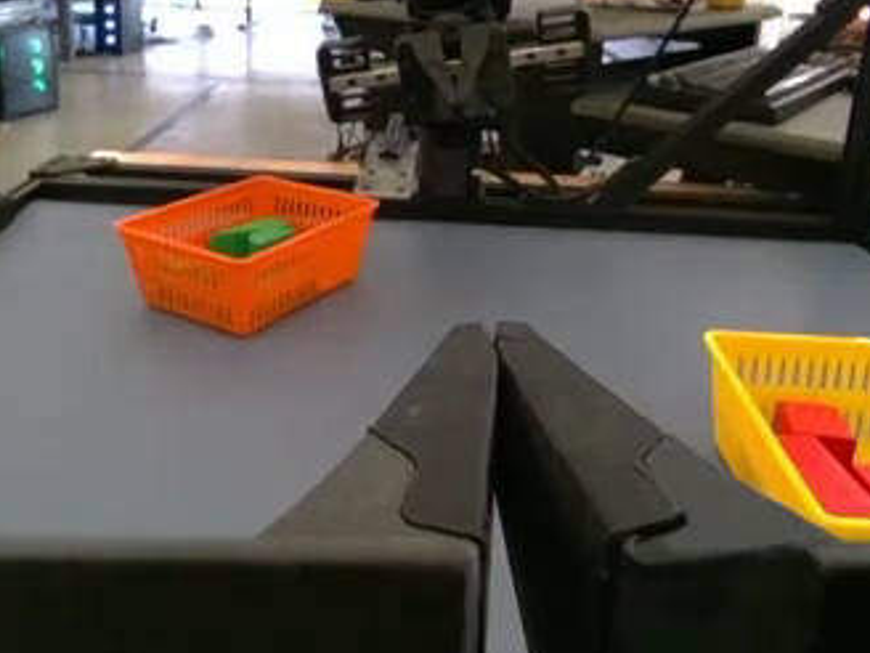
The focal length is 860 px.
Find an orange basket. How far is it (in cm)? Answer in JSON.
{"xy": [232, 293], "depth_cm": 51.6}
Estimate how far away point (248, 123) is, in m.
3.992
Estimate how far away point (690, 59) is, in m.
1.134
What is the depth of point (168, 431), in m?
0.433
